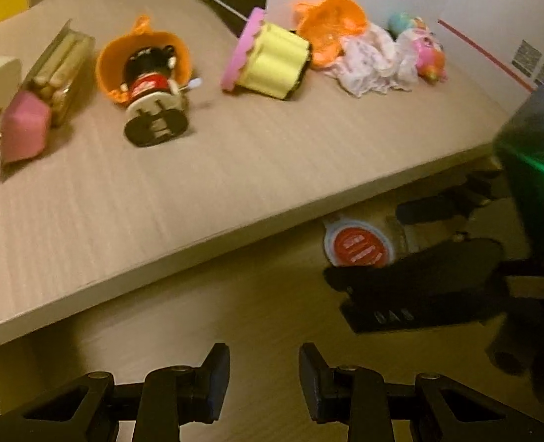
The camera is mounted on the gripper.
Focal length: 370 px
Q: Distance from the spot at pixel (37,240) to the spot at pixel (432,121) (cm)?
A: The vector from the spot at pixel (432,121) to the spot at pixel (37,240) has a length of 25 centimeters.
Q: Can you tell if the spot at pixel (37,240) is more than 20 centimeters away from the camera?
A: No.
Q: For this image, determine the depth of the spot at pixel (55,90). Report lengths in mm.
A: From the viewpoint of this photo, the spot at pixel (55,90) is 169 millimeters away.
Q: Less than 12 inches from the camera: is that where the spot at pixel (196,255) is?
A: Yes.
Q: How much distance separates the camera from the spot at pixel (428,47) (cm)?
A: The spot at pixel (428,47) lies at roughly 27 centimeters from the camera.
